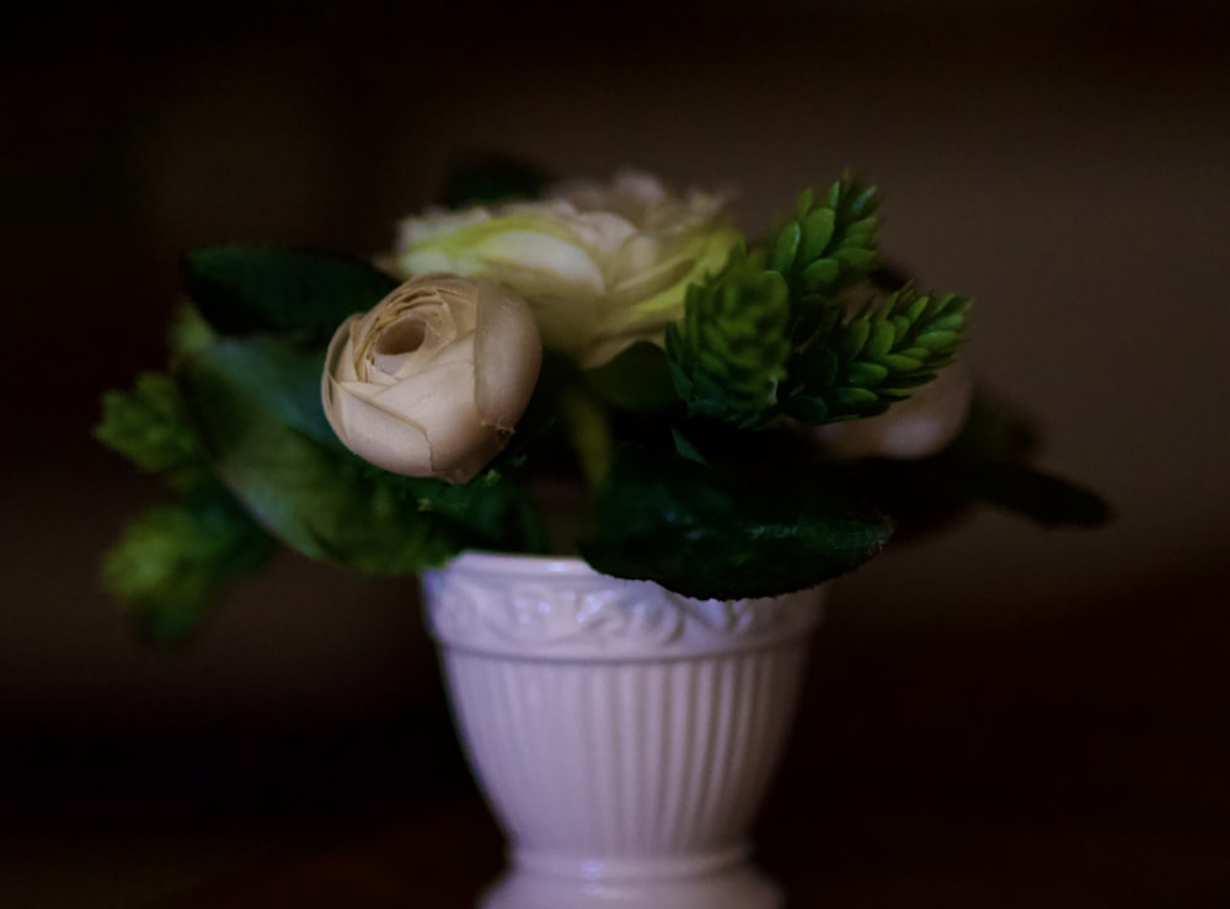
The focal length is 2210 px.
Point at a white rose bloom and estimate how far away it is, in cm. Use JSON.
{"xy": [584, 258], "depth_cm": 42.2}
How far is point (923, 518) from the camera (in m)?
0.466
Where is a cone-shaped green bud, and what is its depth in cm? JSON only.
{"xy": [877, 357], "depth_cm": 40.1}
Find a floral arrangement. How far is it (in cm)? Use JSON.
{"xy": [561, 404], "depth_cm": 44.0}
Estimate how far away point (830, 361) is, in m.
0.404
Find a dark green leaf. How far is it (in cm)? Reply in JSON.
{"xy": [727, 529], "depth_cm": 40.7}
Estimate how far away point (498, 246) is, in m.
0.426
